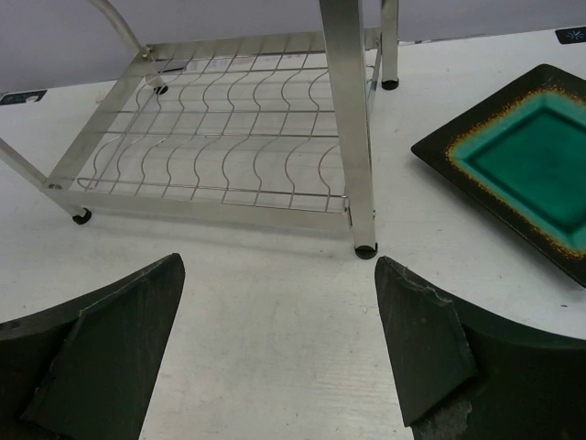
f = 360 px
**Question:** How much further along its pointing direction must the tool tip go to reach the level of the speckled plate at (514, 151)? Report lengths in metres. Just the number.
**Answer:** 0.221

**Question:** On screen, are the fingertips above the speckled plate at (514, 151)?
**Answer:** no

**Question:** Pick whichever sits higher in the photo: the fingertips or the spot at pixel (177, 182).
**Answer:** the spot at pixel (177, 182)

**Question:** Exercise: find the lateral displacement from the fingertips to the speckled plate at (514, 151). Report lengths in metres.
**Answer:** 0.241 right

